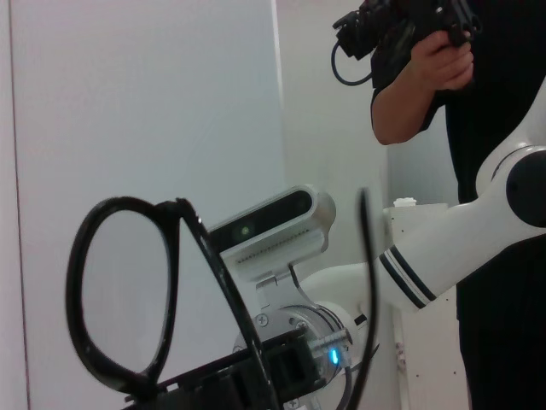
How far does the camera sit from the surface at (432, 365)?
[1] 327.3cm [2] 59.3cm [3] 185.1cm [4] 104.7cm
3
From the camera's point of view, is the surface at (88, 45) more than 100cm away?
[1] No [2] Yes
1
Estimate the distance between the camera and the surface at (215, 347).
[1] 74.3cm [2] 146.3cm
1
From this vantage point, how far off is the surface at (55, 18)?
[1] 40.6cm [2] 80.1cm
2
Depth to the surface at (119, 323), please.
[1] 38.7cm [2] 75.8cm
2
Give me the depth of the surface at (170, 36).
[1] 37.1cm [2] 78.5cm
2
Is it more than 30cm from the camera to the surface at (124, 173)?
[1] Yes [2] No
1
